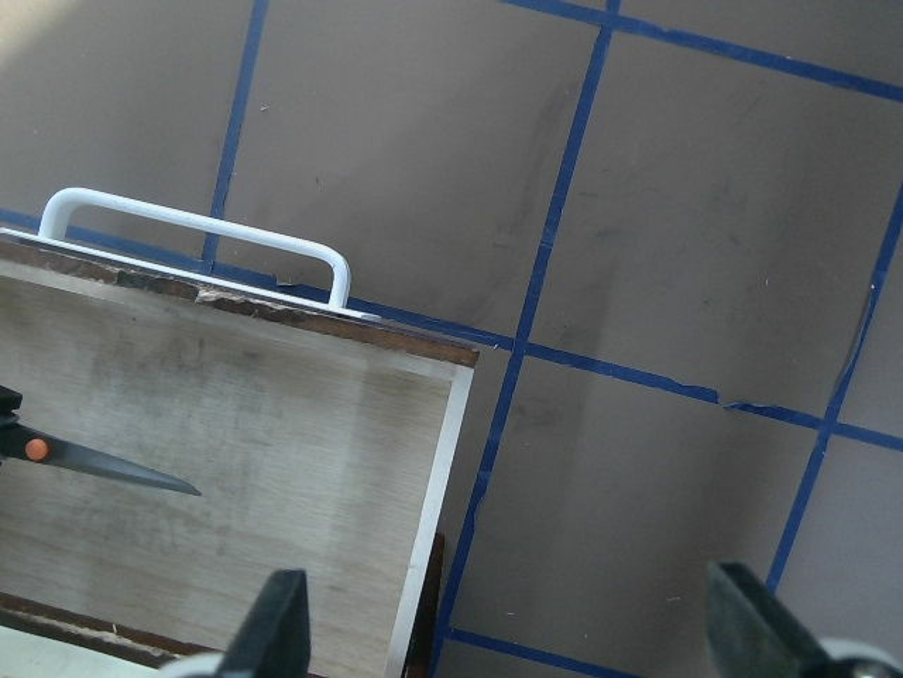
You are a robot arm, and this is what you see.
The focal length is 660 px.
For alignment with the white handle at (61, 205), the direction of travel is left.
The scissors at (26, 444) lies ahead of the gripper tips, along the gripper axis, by 14.5 centimeters.
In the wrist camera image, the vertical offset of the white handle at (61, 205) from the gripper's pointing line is 10.9 centimeters up.
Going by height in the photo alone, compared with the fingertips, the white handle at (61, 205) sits higher.
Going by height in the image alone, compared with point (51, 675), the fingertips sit higher.
